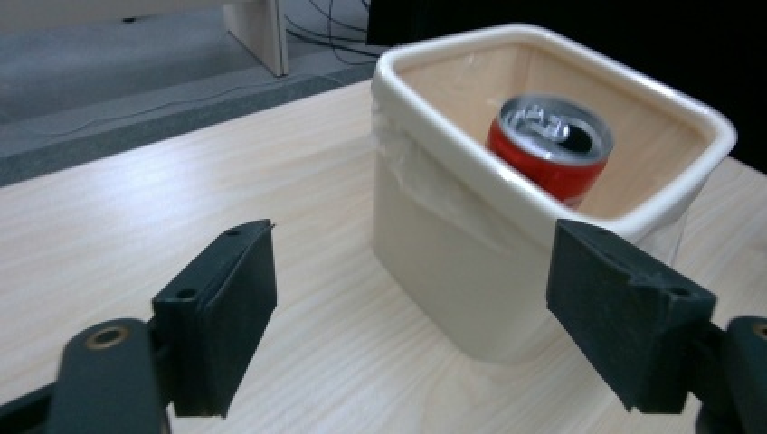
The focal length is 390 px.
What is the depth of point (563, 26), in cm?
102.8
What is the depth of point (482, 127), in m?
0.318
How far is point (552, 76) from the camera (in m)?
0.284
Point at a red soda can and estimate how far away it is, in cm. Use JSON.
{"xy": [549, 150], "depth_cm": 17.4}
